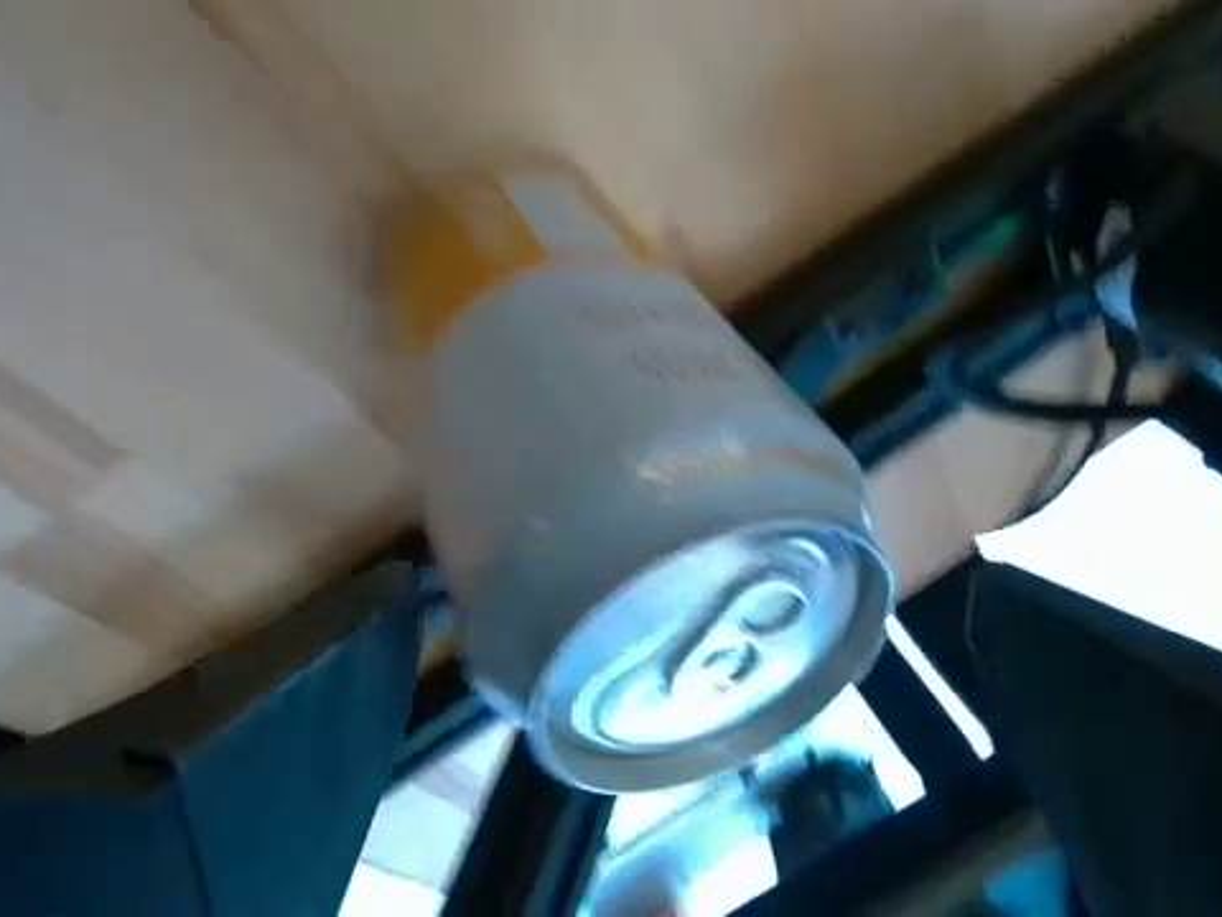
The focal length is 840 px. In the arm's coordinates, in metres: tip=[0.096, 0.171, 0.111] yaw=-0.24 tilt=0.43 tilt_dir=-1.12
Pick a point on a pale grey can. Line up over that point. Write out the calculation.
Pale grey can: at (650, 574)
Where the gripper would land: (710, 580)
Gap right in the picture ≈ -0.008 m
Gap up in the picture ≈ 0.005 m
Picture right, in the arm's axes = (cos(yaw), sin(yaw)) = (cos(-0.24), sin(-0.24)) = (0.971, -0.238)
Picture up, in the arm's axes = (-sin(yaw), cos(yaw)) = (0.238, 0.971)
Move = gap right × picture right + gap up × picture up = -0.008 × (0.971, -0.238) + 0.005 × (0.238, 0.971) = (-0.007, 0.007) m
Goal = tip + move = (0.096, 0.171) + (-0.007, 0.007) = (0.089, 0.178) m
Length of the move = √((-0.007)² + 0.007²) = 0.010 m
Lined up before moving (within 0.02 m)? 0.010 < 0.02, so yes
